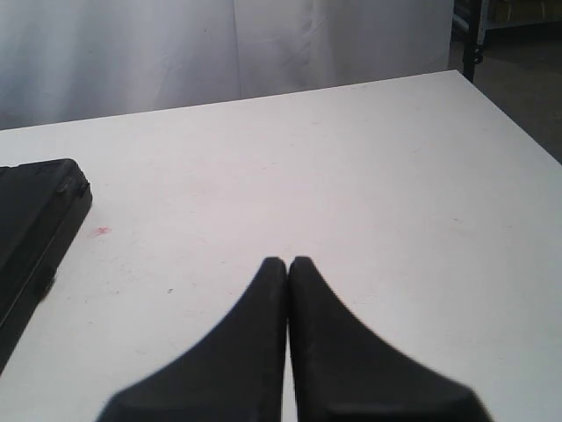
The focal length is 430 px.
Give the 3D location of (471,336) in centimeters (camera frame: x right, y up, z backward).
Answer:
(13.4, -10.0, -30.4)

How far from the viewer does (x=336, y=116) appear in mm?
606

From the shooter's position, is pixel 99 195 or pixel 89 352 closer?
pixel 89 352

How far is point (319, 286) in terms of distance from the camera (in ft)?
0.322

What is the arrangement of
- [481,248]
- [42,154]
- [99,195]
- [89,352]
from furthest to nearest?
[42,154], [99,195], [481,248], [89,352]

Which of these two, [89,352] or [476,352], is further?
[89,352]

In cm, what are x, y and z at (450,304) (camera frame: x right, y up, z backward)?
(12.8, -8.4, -32.7)

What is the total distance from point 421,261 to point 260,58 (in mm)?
530

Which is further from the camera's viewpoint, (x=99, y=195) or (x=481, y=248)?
(x=99, y=195)

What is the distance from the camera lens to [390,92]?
2.130 ft

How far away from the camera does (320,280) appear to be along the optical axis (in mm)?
102

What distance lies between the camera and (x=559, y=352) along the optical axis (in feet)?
0.942

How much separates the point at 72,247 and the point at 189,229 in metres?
0.116

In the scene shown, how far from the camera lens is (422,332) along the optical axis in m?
0.311

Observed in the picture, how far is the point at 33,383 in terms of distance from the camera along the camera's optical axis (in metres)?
0.311

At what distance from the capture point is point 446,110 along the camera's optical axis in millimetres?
584

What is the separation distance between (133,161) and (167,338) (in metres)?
0.298

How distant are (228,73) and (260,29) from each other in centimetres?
9.6

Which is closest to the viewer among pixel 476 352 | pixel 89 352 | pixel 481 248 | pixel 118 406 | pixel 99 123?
pixel 118 406

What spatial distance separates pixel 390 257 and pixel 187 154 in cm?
30.6

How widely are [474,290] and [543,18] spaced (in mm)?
2748

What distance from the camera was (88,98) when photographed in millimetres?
858

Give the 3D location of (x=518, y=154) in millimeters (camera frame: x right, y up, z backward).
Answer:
(262, 42, -480)
